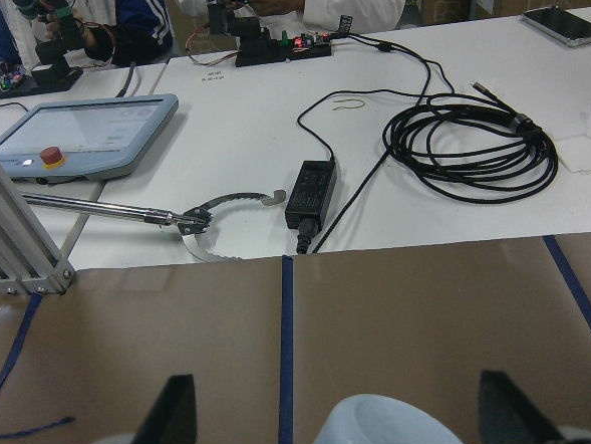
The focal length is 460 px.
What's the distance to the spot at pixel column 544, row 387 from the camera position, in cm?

32 cm

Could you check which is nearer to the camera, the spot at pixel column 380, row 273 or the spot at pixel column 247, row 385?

the spot at pixel column 247, row 385

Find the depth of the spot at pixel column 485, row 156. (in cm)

62 cm

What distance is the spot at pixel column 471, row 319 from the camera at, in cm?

37 cm

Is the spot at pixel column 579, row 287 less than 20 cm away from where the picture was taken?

nope

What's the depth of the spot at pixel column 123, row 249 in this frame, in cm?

59 cm

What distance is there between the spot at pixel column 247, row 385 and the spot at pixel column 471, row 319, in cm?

18 cm

